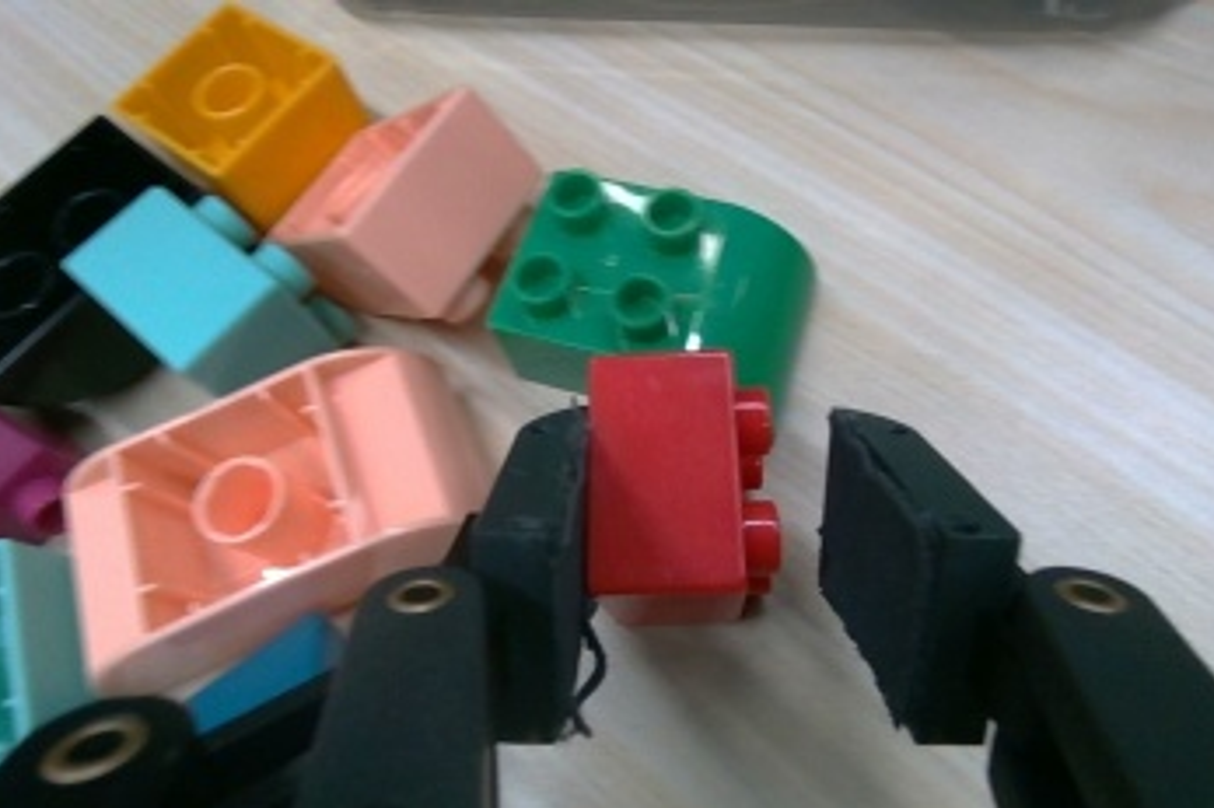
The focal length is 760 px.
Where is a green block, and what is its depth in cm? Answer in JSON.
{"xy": [648, 271], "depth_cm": 12.2}
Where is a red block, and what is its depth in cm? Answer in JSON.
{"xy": [680, 536], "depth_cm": 8.6}
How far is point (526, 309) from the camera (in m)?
0.120
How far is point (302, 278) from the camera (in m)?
0.119
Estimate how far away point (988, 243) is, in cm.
13.9
